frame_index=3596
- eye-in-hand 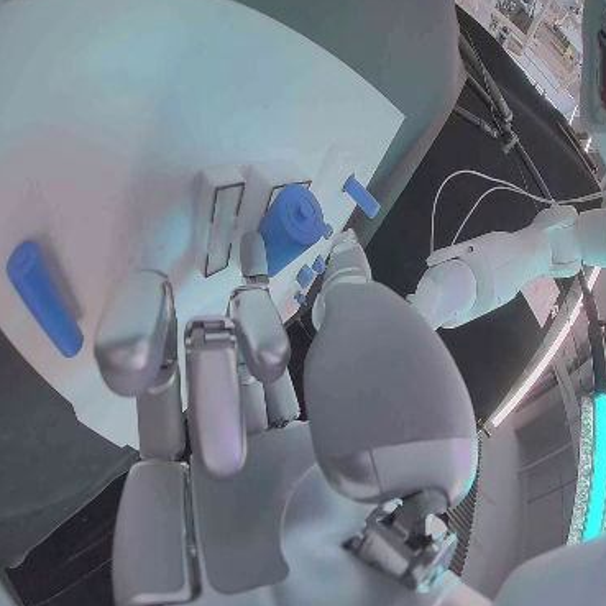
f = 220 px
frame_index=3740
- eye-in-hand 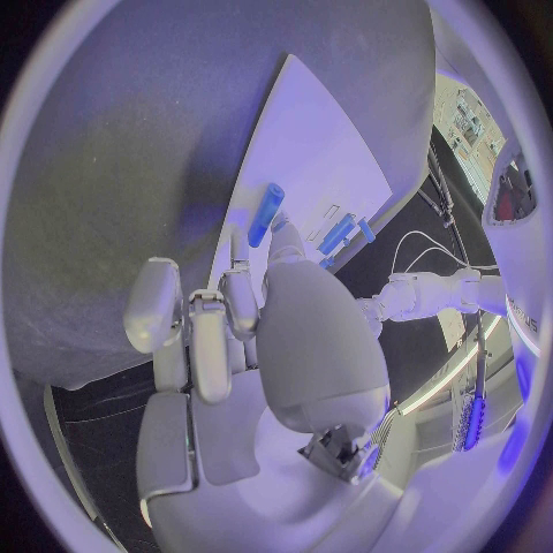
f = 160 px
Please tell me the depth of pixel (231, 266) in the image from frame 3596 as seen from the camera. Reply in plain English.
From where the picture was taken, pixel (231, 266) in the image from frame 3596 is about 16.5cm away.
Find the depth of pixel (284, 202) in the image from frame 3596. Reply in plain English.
Pixel (284, 202) in the image from frame 3596 sits 11.2cm from the camera.
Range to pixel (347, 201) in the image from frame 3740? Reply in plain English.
The camera sees pixel (347, 201) in the image from frame 3740 at a depth of 19.1cm.
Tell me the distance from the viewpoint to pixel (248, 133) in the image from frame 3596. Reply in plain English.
Pixel (248, 133) in the image from frame 3596 has a depth from the camera of 9.7cm.
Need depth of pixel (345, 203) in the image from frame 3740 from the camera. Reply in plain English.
Pixel (345, 203) in the image from frame 3740 appears at a camera distance of 19.1cm.
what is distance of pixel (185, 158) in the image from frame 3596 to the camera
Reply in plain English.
The camera is separated from pixel (185, 158) in the image from frame 3596 by 8.0cm.
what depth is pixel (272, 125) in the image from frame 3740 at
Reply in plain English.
The range from the camera to pixel (272, 125) in the image from frame 3740 is 7.2cm.
